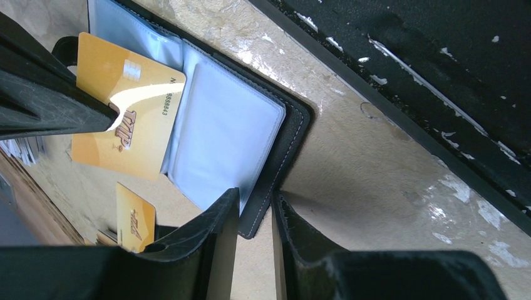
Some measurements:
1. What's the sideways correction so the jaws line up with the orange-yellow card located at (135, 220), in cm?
For the orange-yellow card located at (135, 220): 12.1 cm to the left.
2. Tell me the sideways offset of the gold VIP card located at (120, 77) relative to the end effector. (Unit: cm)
7.2 cm to the left or so.
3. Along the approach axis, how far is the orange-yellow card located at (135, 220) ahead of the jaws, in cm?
Roughly 4.2 cm ahead of the tips.
